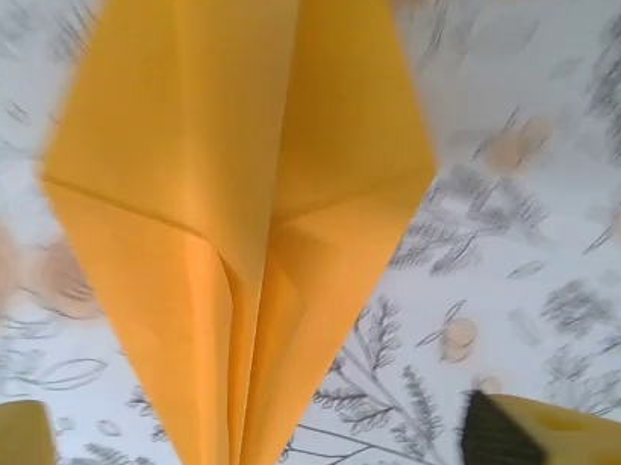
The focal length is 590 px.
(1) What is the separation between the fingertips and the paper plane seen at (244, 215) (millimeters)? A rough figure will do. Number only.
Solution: 80
